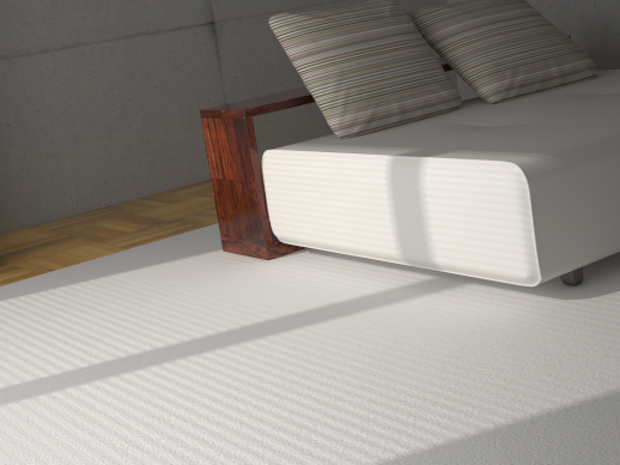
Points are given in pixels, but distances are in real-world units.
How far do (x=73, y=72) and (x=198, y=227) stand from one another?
5.33 feet

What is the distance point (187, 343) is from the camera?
3.93 m

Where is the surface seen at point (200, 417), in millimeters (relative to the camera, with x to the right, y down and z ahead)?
(-331, 553, 3211)

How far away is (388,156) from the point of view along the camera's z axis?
416cm

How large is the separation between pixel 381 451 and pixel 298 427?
31cm

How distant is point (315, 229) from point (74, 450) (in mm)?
1821

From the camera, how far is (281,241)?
495 centimetres

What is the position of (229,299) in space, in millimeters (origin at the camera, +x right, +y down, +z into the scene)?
(-338, 275, 4424)

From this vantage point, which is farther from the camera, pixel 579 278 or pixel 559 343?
pixel 579 278

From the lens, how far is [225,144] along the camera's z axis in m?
5.01

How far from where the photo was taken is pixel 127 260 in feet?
17.7

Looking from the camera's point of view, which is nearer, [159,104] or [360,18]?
[360,18]

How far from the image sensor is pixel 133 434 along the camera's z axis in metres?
3.15

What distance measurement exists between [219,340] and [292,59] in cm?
160

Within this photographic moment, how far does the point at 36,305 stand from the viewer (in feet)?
15.7

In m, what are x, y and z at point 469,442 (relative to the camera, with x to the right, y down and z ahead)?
(0.41, 0.54, 2.80)

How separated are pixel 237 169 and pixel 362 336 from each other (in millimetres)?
1500

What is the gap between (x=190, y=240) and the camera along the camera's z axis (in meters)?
5.64

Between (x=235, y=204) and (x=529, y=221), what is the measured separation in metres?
1.80

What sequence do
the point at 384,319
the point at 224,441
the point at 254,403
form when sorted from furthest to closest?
1. the point at 384,319
2. the point at 254,403
3. the point at 224,441

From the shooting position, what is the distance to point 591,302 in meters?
3.74

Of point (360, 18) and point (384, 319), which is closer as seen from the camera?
point (384, 319)

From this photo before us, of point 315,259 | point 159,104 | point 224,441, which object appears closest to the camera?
point 224,441
